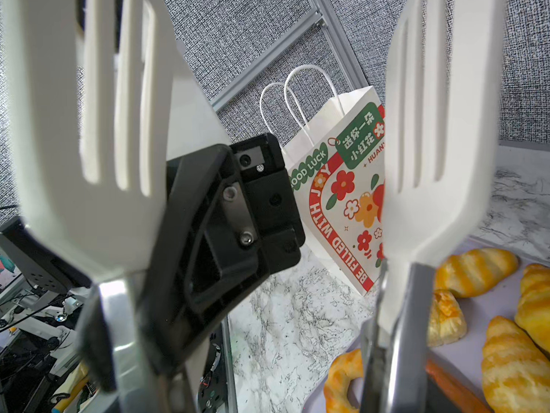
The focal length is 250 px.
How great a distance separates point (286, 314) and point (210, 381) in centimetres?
20.9

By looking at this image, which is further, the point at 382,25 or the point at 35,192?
the point at 382,25

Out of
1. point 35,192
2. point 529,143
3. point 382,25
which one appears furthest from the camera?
point 382,25

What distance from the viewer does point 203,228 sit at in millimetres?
84

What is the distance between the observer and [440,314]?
0.311 m

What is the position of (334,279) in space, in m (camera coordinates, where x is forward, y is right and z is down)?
(0.523, 0.127, 0.146)

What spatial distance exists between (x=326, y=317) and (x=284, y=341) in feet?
0.333

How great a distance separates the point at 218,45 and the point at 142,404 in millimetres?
772

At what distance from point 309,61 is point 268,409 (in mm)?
808

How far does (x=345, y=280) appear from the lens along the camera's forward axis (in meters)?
0.462

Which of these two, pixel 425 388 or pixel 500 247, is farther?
pixel 500 247

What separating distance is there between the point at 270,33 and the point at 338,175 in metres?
0.531

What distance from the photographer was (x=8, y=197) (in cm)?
68.9

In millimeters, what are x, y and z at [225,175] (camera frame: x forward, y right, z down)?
(109, -21, -13)

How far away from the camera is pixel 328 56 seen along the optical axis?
29.49 inches

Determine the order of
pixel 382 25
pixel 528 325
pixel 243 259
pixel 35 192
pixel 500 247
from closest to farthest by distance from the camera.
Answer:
pixel 35 192 < pixel 243 259 < pixel 528 325 < pixel 500 247 < pixel 382 25

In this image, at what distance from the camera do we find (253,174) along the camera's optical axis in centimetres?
13.3

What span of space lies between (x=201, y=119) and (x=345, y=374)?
382 millimetres

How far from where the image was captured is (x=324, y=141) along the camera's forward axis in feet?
1.162

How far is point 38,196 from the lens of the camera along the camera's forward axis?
43 millimetres

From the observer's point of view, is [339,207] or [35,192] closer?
[35,192]

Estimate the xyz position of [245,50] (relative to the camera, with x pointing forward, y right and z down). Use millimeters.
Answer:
(690, -82, -409)

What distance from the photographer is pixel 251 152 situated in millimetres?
131
